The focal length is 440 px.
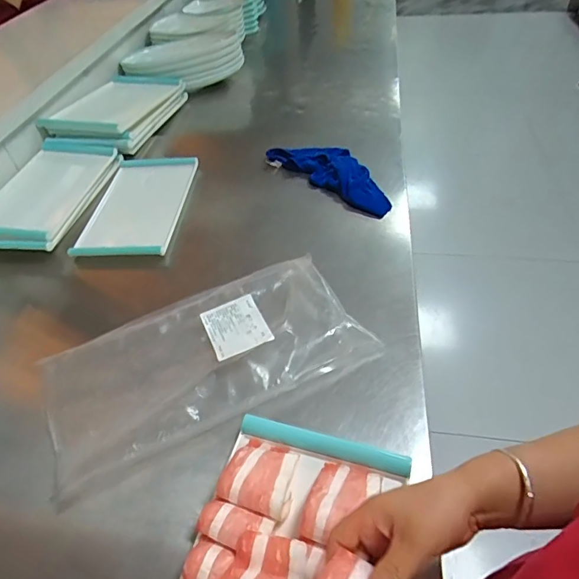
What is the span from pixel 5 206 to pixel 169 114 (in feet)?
1.62

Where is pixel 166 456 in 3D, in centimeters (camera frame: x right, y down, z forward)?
(-14.6, 19.9, 52.7)

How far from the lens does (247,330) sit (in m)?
0.61

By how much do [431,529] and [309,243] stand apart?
49.0 centimetres

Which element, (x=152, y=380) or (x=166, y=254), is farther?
(x=166, y=254)

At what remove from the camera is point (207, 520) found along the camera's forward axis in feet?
1.45

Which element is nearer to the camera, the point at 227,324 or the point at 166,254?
the point at 227,324

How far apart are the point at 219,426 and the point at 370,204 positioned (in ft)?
1.60

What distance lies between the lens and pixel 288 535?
1.397 feet

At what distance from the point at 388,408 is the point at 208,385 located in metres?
0.22

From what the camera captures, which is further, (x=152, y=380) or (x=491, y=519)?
(x=152, y=380)

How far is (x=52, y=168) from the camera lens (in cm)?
103.0

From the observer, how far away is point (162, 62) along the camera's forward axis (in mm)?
1499

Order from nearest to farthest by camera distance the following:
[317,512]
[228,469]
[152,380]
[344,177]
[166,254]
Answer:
[317,512], [228,469], [152,380], [166,254], [344,177]

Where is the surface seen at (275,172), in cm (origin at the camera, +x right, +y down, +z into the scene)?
(-2.9, -24.7, 93.9)

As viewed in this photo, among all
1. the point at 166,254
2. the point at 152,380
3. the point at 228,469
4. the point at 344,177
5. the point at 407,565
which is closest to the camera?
the point at 407,565

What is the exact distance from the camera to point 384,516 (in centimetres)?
33.2

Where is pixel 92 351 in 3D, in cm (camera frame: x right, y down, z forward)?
(-27.8, 8.8, 62.5)

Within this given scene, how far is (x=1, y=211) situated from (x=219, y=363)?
2.627 feet

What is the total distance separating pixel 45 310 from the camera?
1186 mm

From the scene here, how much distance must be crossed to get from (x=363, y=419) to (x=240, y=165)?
620 millimetres

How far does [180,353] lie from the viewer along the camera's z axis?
608 millimetres

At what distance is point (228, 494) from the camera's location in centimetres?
45.7
